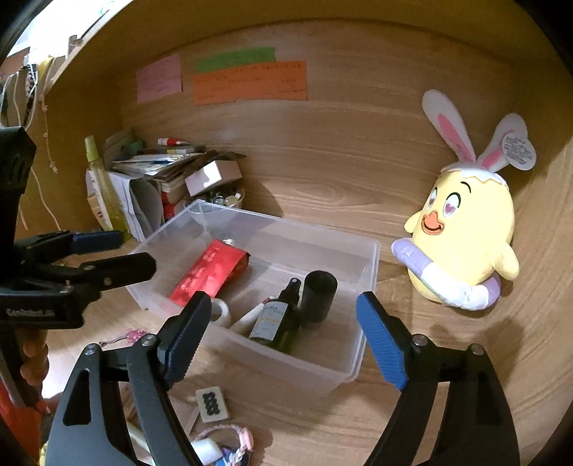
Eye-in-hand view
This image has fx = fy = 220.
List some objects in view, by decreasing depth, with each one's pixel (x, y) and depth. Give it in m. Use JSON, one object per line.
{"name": "small white box", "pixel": [216, 173], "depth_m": 0.324}
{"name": "yellow glass bottle", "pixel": [111, 200], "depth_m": 0.316}
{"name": "clear plastic bin", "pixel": [280, 250], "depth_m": 0.298}
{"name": "red packet", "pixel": [221, 262], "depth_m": 0.279}
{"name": "orange paper note", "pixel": [285, 80], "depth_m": 0.271}
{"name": "white tube", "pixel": [244, 325], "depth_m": 0.219}
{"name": "white tape roll", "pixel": [221, 317], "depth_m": 0.215}
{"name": "dark glass bottle", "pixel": [277, 326], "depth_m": 0.187}
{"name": "white tube", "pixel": [451, 291], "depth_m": 0.167}
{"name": "black cylinder", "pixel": [319, 289], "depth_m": 0.162}

